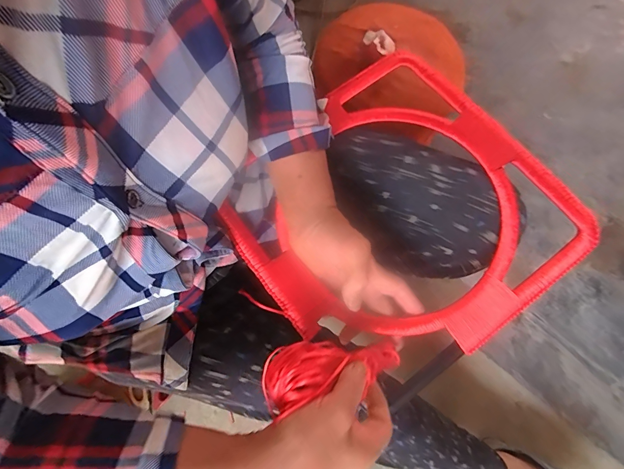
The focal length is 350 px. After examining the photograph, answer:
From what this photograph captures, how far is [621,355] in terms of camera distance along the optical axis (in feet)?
2.668

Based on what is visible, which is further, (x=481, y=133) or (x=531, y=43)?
(x=531, y=43)

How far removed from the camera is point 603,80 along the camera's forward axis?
104.7 cm

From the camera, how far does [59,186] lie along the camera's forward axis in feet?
0.708

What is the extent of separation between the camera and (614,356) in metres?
0.814

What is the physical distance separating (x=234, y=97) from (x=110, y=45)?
0.353ft

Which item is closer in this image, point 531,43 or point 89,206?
point 89,206

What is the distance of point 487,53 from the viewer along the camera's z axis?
1.080m

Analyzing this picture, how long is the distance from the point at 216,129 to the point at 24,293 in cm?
17.9

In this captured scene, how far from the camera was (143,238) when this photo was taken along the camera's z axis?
290mm

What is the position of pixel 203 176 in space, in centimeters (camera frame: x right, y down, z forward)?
(-9.2, -4.9, 29.7)

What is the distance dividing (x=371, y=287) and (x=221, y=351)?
0.185 meters

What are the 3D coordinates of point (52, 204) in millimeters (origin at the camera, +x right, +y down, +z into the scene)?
(-162, -19, 219)

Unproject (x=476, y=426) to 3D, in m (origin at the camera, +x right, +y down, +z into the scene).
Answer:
(0.326, 0.380, 0.695)

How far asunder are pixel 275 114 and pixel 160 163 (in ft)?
0.448

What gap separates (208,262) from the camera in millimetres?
358

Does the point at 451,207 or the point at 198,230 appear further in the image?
the point at 451,207

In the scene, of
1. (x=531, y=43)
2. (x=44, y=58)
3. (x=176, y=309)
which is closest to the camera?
(x=44, y=58)

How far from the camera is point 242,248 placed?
0.380 metres

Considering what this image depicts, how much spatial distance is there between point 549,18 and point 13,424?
144.5 cm

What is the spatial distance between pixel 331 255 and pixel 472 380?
1.920 feet

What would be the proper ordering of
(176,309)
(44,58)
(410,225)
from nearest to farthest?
(44,58) < (176,309) < (410,225)

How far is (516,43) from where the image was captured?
1.054 metres
